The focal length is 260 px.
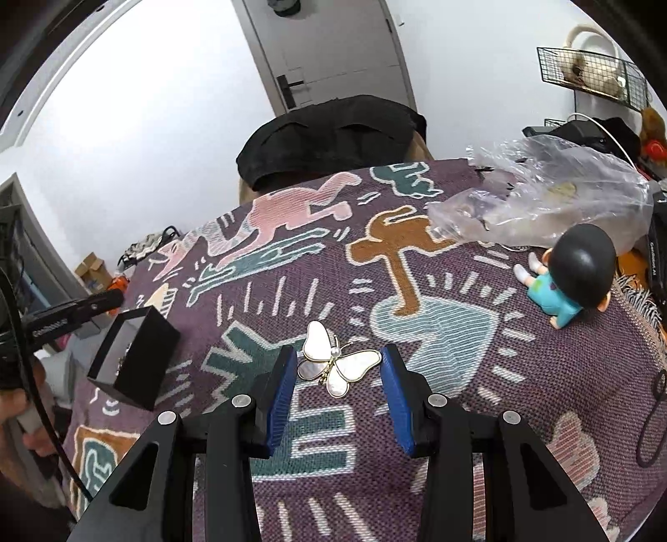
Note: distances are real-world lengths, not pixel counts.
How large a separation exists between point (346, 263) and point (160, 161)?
1829mm

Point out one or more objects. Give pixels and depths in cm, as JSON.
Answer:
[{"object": "plastic bag", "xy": [542, 201], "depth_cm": 17.8}, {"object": "butterfly brooch", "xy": [333, 362], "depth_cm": 12.8}]

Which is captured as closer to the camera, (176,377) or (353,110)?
(176,377)

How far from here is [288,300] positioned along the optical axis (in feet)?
0.93

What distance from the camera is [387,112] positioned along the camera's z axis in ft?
1.72

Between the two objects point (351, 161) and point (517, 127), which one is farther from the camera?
point (517, 127)

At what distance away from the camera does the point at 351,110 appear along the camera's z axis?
0.54 metres

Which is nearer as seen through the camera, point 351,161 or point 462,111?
point 351,161

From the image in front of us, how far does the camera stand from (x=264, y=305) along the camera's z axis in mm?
289

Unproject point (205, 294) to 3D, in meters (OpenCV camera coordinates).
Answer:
(-0.195, 0.011, 0.344)

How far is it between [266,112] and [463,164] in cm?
141.9

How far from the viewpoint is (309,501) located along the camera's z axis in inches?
5.11

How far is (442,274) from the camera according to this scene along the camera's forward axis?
0.812 ft

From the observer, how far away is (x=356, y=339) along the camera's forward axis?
0.22m

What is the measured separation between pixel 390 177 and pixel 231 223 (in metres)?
0.31

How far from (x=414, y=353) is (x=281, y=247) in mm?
251

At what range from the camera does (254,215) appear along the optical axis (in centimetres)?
44.8

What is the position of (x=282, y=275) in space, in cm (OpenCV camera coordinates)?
(-6.9, -1.5, 31.9)
